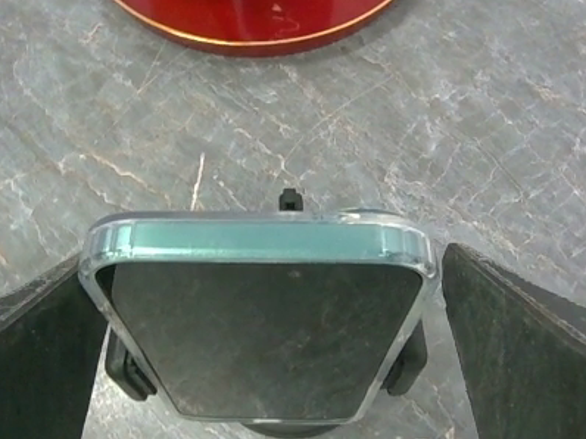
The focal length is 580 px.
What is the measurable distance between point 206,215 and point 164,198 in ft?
0.938

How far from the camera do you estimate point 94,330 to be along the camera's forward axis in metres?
0.135

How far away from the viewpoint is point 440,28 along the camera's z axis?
455mm

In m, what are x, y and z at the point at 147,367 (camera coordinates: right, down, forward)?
(-0.042, 0.042, 0.168)

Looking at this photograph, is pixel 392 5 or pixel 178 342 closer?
pixel 178 342

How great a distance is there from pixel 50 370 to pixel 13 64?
1.310 feet

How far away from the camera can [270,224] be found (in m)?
0.118

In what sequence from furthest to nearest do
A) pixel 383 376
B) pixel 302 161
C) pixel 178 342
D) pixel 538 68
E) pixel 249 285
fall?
pixel 538 68
pixel 302 161
pixel 383 376
pixel 178 342
pixel 249 285

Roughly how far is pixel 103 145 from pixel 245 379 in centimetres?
28.2

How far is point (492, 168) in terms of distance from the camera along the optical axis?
0.408 meters

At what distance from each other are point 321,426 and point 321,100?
0.741 ft

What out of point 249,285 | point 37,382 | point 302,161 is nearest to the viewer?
point 37,382

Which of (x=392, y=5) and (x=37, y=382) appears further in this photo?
(x=392, y=5)

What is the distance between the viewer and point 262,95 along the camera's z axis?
0.430 meters

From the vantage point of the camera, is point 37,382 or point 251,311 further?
point 251,311

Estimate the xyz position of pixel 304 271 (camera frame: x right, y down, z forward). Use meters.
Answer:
(0.002, 0.011, 0.121)

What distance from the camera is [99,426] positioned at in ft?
1.121

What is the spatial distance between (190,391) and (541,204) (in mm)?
300

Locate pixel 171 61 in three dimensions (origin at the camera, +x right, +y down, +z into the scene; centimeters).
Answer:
(-9.5, -12.3, 44.1)

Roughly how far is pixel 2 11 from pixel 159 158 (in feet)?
0.654

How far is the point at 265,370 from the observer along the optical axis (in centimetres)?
17.1

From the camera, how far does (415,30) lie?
1.491 feet

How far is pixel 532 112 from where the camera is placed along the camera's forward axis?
426 mm
